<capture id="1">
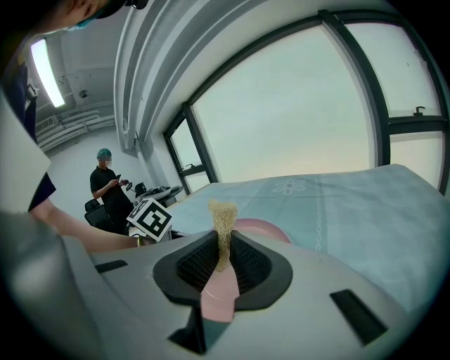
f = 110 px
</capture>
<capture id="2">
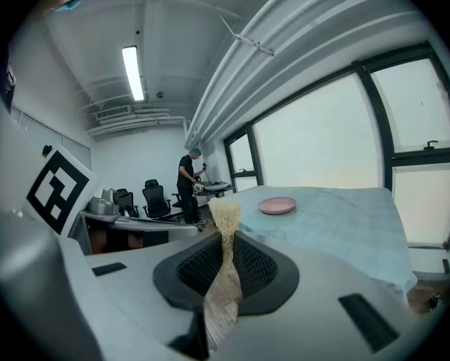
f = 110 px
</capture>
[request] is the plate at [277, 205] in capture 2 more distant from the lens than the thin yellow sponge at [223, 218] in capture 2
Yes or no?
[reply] Yes
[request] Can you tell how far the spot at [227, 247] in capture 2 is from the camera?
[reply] About 103 mm.
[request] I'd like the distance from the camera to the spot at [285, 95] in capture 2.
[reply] The spot at [285, 95] in capture 2 sits about 1030 mm away.
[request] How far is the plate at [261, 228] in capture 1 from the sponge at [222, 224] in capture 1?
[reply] Looks like 203 mm.
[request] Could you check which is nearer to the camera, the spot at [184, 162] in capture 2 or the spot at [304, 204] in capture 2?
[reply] The spot at [304, 204] in capture 2 is closest.
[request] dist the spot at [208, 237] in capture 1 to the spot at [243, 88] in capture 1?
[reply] It comes to 1107 mm.
